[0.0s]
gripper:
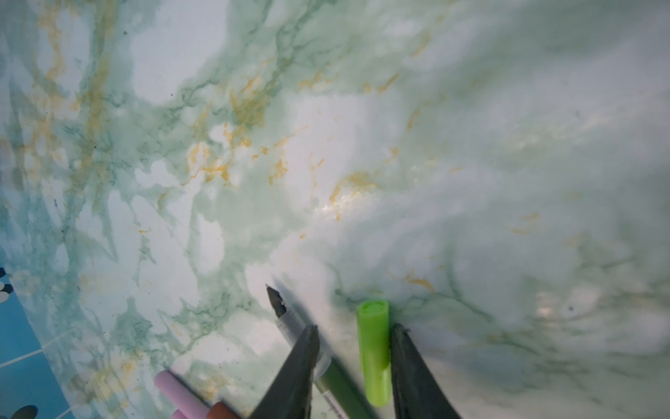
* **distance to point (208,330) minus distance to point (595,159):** 4 inches.
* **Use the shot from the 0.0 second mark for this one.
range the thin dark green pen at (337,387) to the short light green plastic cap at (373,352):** 1 inch.
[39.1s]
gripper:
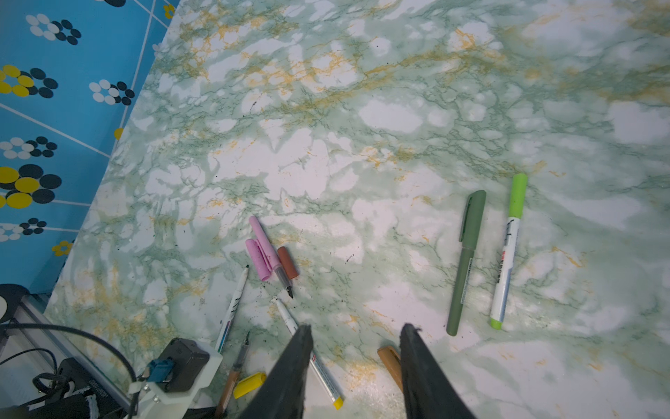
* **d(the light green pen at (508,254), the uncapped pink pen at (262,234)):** 11 inches.
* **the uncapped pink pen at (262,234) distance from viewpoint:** 12 inches.
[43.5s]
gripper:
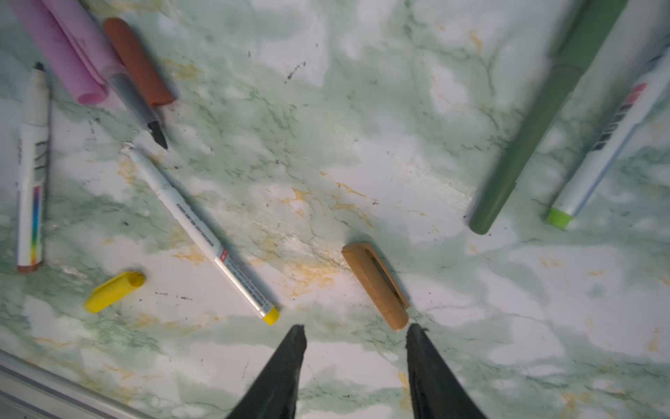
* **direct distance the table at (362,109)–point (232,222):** 4 inches.
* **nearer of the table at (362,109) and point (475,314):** The table at (362,109).
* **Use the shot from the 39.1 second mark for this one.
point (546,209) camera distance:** 9 inches.
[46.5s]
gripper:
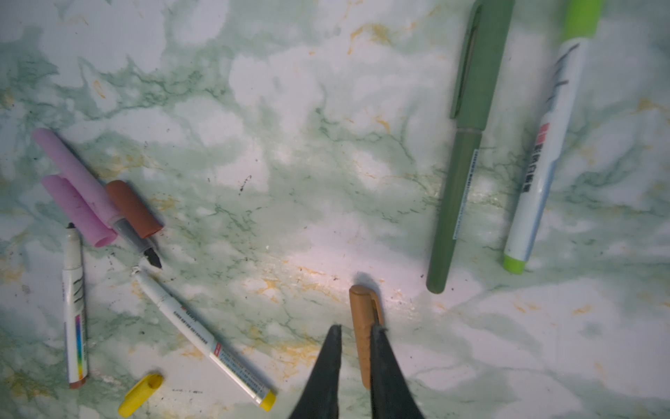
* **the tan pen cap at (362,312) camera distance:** 5 inches.
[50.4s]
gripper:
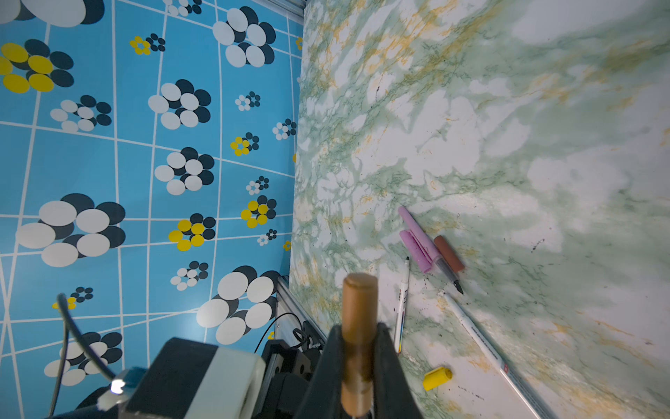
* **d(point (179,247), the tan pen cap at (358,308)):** 26 inches.
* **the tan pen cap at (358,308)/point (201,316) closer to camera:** The tan pen cap at (358,308).
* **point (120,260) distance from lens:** 20 inches.
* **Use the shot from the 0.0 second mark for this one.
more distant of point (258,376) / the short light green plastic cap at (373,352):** Point (258,376).
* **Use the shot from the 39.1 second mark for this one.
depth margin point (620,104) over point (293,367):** 6 inches.
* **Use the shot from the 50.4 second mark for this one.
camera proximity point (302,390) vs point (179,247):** Point (302,390).
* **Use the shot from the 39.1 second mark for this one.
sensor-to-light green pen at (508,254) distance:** 9 inches.
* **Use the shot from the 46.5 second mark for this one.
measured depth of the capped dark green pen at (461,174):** 4 inches.
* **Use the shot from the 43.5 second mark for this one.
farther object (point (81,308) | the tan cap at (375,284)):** Point (81,308).
